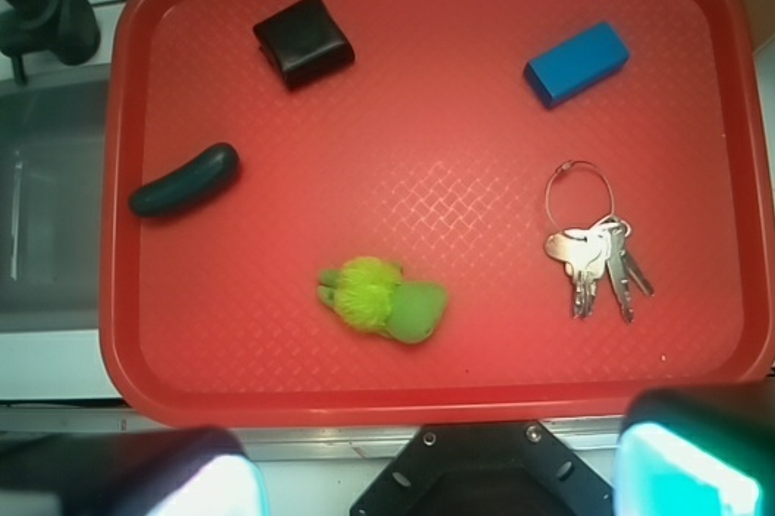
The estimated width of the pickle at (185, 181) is 2.2 centimeters.
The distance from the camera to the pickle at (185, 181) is 27.6 centimeters.
